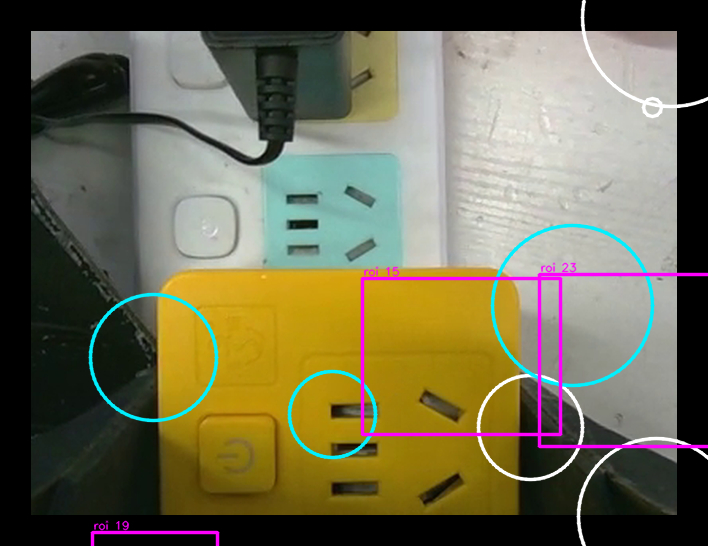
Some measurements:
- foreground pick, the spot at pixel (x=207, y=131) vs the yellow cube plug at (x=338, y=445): The yellow cube plug at (x=338, y=445)
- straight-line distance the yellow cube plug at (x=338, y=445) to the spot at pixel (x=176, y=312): 1.3 in
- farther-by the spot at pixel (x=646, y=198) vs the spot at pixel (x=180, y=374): 3.2 in
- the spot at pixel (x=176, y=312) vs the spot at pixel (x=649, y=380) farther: The spot at pixel (x=649, y=380)
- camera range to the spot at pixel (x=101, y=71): 7.6 in
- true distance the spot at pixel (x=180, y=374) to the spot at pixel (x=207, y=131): 3.2 in
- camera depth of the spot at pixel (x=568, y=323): 7.6 in
